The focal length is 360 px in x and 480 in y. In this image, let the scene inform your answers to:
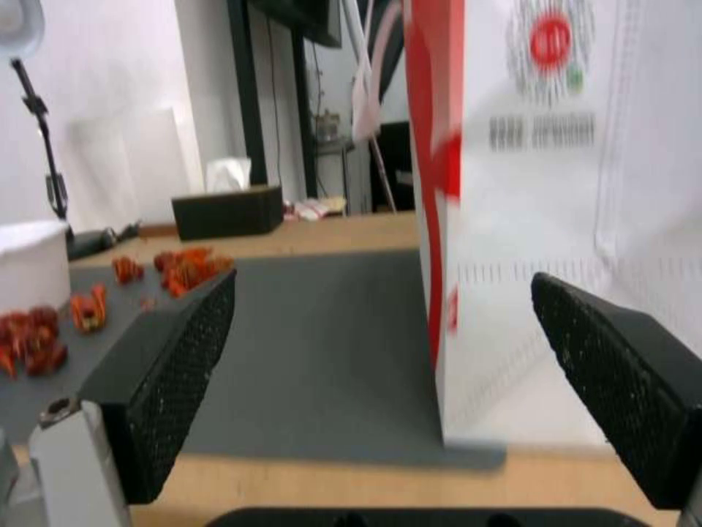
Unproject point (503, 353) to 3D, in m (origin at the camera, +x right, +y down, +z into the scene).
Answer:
(0.091, 0.039, 0.213)

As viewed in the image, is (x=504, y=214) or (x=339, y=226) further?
(x=339, y=226)

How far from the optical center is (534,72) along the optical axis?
6.94 inches

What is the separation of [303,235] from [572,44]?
620 millimetres

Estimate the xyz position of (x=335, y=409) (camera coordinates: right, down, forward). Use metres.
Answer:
(-0.013, 0.088, 0.296)

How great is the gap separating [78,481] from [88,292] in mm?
668

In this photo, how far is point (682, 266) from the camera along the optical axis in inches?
7.25

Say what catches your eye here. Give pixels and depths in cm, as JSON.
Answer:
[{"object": "takeout bag", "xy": [556, 219], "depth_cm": 19.0}]

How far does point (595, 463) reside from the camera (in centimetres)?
22.0

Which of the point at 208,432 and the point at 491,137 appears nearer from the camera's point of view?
the point at 491,137

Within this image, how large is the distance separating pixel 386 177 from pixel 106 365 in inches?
109.53

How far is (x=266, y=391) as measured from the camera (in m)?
0.33

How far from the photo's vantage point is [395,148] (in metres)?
2.74

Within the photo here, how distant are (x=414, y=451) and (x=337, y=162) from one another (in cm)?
175.9

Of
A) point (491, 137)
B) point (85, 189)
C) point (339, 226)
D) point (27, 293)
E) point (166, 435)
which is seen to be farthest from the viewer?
point (85, 189)

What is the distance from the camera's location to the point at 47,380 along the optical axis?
384mm

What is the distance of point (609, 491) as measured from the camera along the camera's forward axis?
0.21m

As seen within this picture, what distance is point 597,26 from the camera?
16.8 cm
